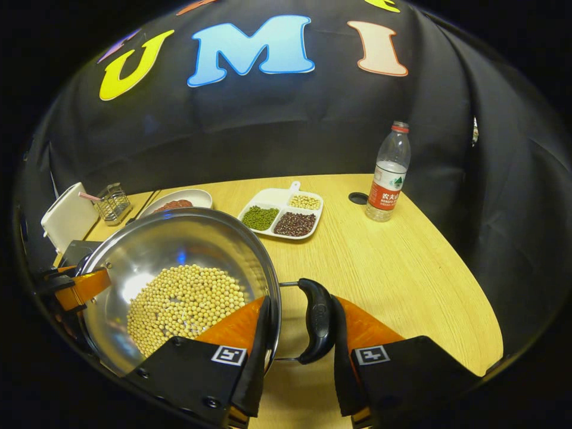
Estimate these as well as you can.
Q1. Need to know if the pale wooden table located at x=393, y=268 is further from the camera than pixel x=438, y=115.
A1. no

Q2. Need to know if pixel x=159, y=189 is further from the camera than pixel x=378, y=103.
A2. yes

Q3. Need to know if pixel x=209, y=273 is further from the camera than pixel x=356, y=190.
A3. no

Q4. Pixel x=362, y=165 is how far from the camera?
A4. 0.569 meters from the camera.

Q5. How far is pixel x=378, y=103 away from pixel x=362, y=165?
A5. Close to 0.243 meters.

Q6. From this vantage point, how far off is pixel x=140, y=176?
A6. I'd estimate 0.549 meters.

